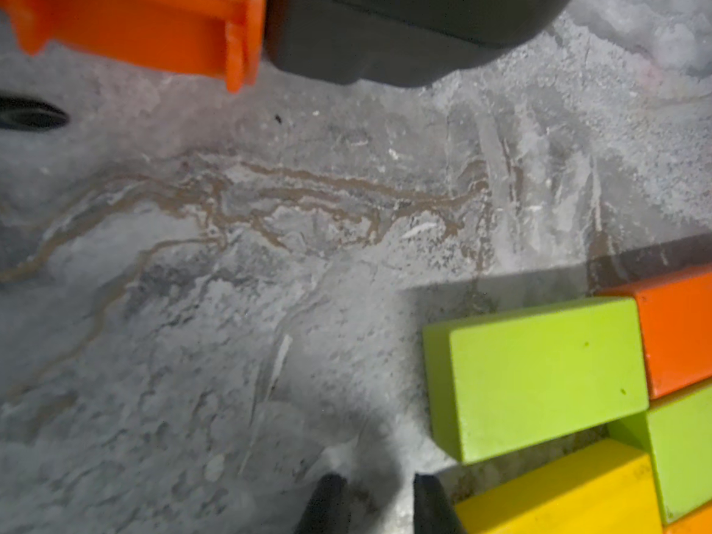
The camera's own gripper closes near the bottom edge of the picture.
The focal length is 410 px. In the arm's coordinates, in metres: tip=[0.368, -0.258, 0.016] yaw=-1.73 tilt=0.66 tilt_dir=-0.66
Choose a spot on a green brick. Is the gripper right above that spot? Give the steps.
Green brick: at (534, 375)
Going straight down, the gripper lands at: (375, 491)
Offset right in the picture ≈ 0.038 m
Offset up in the picture ≈ 0.025 m
Picture right, in the arm's axes = (cos(yaw), sin(yaw)) = (cos(-1.73), sin(-1.73)) = (-0.159, -0.987)
Picture up, in the arm's axes = (-sin(yaw), cos(yaw)) = (0.987, -0.159)
Move = offset right × picture right + offset up × picture up = 0.038 × (-0.159, -0.987) + 0.025 × (0.987, -0.159) = (0.019, -0.041) m
New position = tip + move = (0.368, -0.258) + (0.019, -0.041) = (0.387, -0.299) m
Length of the move = √(0.019² + (-0.041)²) = 0.045 m
Lined up (within 0.02 m)? 0.045 ≥ 0.02, so no
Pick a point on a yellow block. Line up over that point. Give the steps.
Yellow block: at (567, 530)
Going straight down, the gripper lands at: (375, 491)
Offset right in the picture ≈ 0.046 m
Offset up in the picture ≈ -0.011 m
Picture right, in the arm's axes = (cos(yaw), sin(yaw)) = (cos(-1.73), sin(-1.73)) = (-0.159, -0.987)
Picture up, in the arm's axes = (-sin(yaw), cos(yaw)) = (0.987, -0.159)
Move = offset right × picture right + offset up × picture up = 0.046 × (-0.159, -0.987) + (-0.011) × (0.987, -0.159) = (-0.018, -0.044) m
New position = tip + move = (0.368, -0.258) + (-0.018, -0.044) = (0.350, -0.302) m
Length of the move = √((-0.018)² + (-0.044)²) = 0.048 m
Lined up to begin with (within 0.02 m)? 0.048 ≥ 0.02, so no
